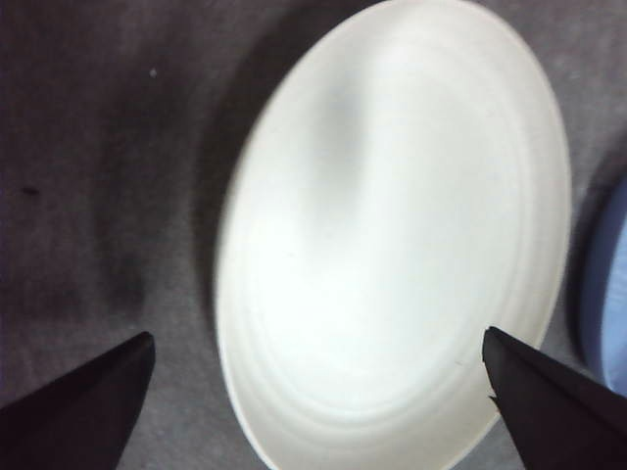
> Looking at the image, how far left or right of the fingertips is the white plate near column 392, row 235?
right: 0.031 m
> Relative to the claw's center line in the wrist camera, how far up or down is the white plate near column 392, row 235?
up: 0.002 m
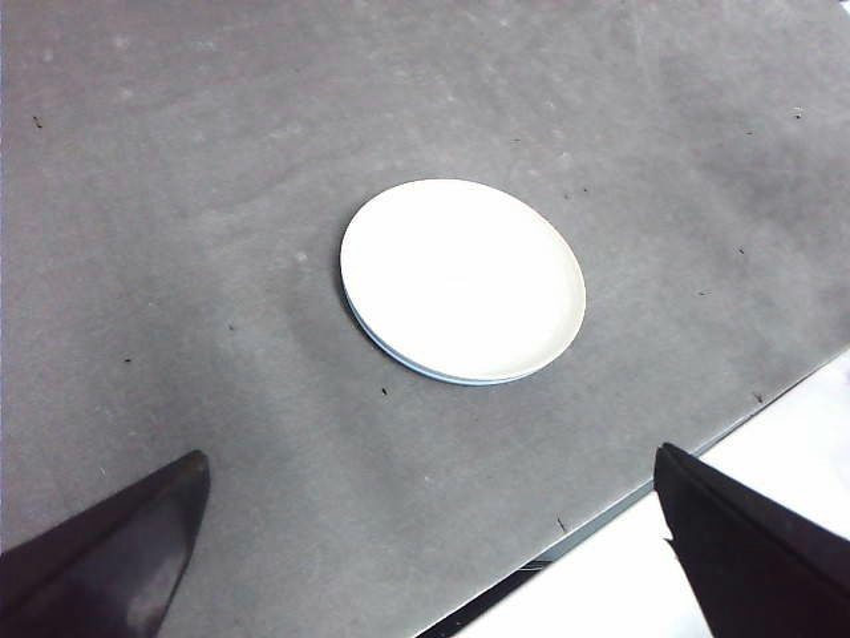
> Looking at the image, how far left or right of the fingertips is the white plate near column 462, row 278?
right: 0.022 m
